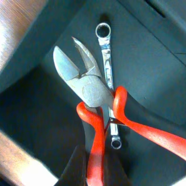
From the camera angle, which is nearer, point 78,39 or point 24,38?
point 24,38

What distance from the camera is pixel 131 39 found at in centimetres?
20.1

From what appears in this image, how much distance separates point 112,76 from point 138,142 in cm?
10.3

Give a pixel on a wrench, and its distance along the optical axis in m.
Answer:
[107,57], 0.205 m

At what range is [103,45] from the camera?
0.199m

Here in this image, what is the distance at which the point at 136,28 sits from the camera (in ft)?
0.643

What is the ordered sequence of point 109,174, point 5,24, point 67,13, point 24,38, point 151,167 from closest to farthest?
point 109,174 < point 24,38 < point 67,13 < point 151,167 < point 5,24

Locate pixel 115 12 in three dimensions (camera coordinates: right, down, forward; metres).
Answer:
(0.026, -0.095, 0.195)

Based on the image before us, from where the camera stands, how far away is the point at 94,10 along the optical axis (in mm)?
199

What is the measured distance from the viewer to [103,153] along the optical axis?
0.259 feet

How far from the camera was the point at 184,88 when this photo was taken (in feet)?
0.675

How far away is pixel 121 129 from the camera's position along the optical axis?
23.6 centimetres

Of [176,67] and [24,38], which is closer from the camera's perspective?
[24,38]

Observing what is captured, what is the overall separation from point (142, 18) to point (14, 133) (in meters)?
0.184

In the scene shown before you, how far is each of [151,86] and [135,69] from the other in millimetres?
31

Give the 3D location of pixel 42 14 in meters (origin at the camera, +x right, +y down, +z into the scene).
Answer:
(-0.041, -0.064, 0.136)

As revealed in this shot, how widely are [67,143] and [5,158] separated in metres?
0.141

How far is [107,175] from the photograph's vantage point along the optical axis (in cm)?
6.4
